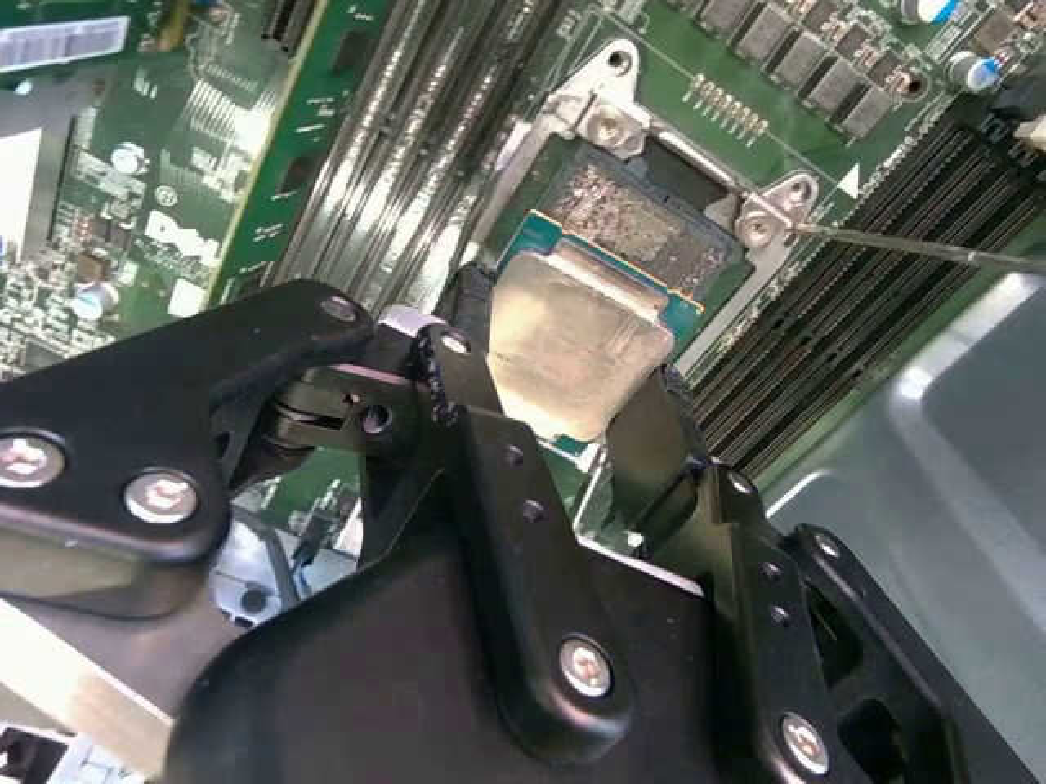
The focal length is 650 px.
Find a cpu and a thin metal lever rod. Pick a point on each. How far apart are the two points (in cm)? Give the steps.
Cpu: at (581, 335), depth ≈ 14.4 cm
Thin metal lever rod: at (932, 245), depth ≈ 16.4 cm
Gap across the image ≈ 9.5 cm
Depth gap = 16.4 - 14.4 = 2.0 cm
Distance = √(gap across the image² + depth gap²) = √(9.5² + 2.0²) = 9.7 cm
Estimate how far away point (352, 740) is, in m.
0.052
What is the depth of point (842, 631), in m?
0.100
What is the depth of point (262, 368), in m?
0.084
